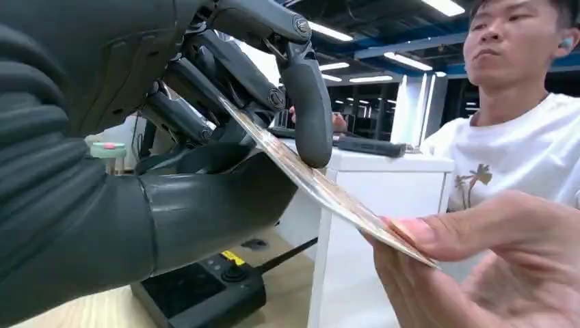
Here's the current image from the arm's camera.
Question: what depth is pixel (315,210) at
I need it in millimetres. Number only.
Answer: 591

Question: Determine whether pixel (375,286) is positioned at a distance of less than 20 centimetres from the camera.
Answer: No

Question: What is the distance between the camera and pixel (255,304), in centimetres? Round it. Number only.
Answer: 39

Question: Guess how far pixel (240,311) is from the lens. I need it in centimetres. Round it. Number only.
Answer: 37

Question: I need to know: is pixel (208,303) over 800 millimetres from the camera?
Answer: No

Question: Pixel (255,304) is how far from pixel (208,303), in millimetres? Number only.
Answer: 67

